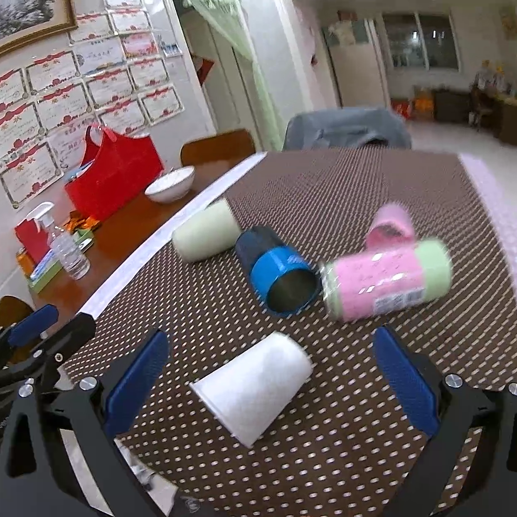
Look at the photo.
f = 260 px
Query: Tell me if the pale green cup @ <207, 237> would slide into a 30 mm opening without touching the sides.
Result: no
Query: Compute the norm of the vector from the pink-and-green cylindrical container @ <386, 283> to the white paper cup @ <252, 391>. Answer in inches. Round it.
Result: approximately 6 in
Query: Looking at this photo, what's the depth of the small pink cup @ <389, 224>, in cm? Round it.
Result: approximately 28 cm
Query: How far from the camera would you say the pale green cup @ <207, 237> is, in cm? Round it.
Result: approximately 38 cm
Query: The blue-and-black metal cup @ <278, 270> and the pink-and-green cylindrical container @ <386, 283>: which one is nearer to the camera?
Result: the pink-and-green cylindrical container
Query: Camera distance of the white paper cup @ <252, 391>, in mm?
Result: approximately 168 mm
